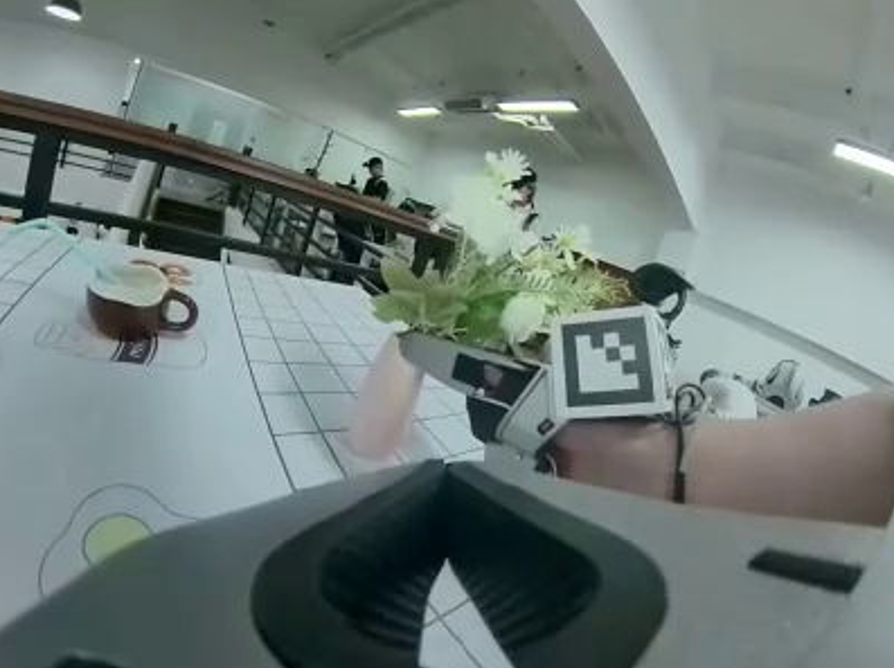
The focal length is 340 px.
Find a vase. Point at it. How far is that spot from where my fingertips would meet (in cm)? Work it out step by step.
Where the fingertips would meet: at (471, 458), depth ≈ 11.0 cm
Vase: at (386, 403), depth ≈ 30.5 cm
Ahead = object depth - fingertip depth = 30.5 - 11.0 = 19.5 cm
Right of the fingertips ≈ -6.6 cm
Down from the fingertips ≈ 4.1 cm
Distance = sqrt(ahead^2 + right^2 + down^2) = sqrt(19.5^2 + (-6.6)^2 + 4.1^2) = 21.0 cm
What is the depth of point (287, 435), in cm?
29.9
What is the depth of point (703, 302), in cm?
337.7
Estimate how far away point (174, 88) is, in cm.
342.5
